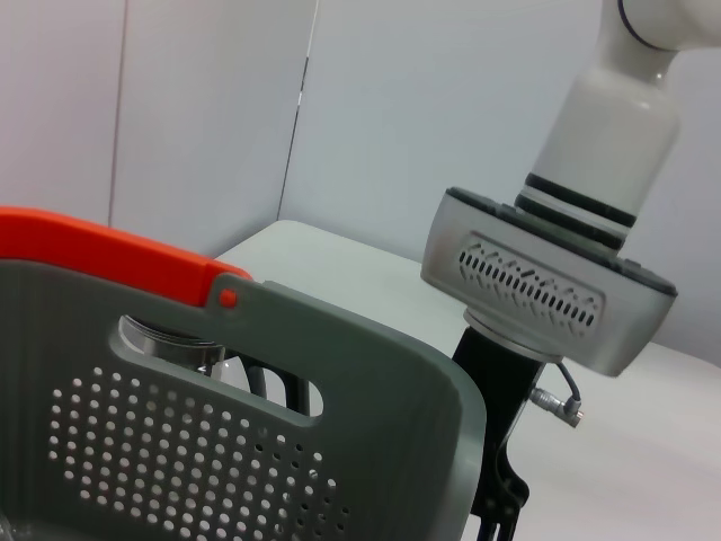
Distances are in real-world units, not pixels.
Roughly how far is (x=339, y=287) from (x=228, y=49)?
0.279 metres

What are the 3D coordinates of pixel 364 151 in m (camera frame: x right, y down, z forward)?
(0.014, -0.160, 0.884)

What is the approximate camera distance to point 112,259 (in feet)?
1.087

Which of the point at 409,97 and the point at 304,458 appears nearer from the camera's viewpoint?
the point at 304,458

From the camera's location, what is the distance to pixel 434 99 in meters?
0.834

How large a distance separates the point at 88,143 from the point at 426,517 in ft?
1.244

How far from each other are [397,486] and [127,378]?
147 millimetres

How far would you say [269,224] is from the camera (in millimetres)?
939

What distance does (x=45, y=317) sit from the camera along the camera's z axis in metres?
0.343

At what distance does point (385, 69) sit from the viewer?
0.837 meters

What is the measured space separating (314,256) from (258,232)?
0.109 metres

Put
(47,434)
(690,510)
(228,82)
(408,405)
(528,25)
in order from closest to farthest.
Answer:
(408,405) → (47,434) → (690,510) → (228,82) → (528,25)

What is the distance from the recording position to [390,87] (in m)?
0.843

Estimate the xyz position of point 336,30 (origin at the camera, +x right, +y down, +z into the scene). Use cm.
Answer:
(-2.1, -29.6, 83.6)

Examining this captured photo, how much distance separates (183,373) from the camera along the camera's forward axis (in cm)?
34.9

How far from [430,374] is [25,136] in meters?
0.310

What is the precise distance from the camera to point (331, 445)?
12.95 inches

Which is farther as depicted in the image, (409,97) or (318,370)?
(409,97)

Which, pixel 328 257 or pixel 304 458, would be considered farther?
pixel 328 257

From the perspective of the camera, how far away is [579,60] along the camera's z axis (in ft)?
2.540

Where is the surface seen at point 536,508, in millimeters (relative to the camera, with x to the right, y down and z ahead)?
(137, 175, 518)

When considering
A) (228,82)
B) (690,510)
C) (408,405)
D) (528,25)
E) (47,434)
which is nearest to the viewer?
(408,405)

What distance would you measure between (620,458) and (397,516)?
14.36 inches
